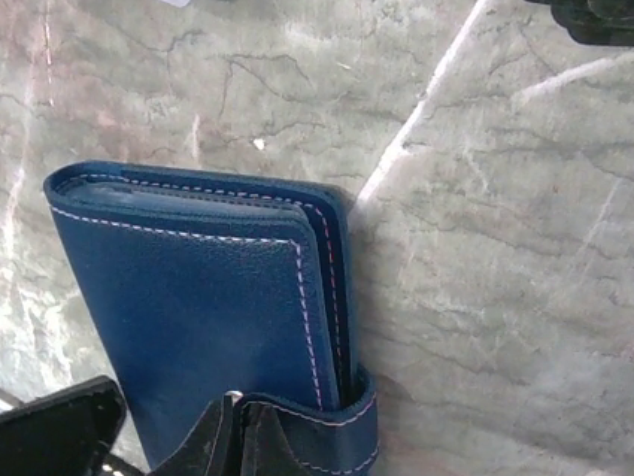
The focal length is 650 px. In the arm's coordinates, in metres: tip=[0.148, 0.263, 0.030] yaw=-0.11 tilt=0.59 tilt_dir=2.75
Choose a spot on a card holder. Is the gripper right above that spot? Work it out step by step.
Card holder: at (206, 251)
Where the gripper would land: (292, 361)
Error right in the image ≈ -0.011 m
Error up in the image ≈ 0.038 m
Image right, in the arm's axes = (cos(yaw), sin(yaw)) = (cos(-0.11), sin(-0.11)) = (0.994, -0.110)
Image up, in the arm's axes = (-sin(yaw), cos(yaw)) = (0.110, 0.994)
Move = error right × image right + error up × image up = -0.011 × (0.994, -0.110) + 0.038 × (0.110, 0.994) = (-0.007, 0.039) m
New position = tip + move = (0.148, 0.263) + (-0.007, 0.039) = (0.141, 0.302) m
Distance to move = √((-0.007)² + 0.039²) = 0.040 m
Lined up (within 0.02 m)? 0.040 ≥ 0.02, so no
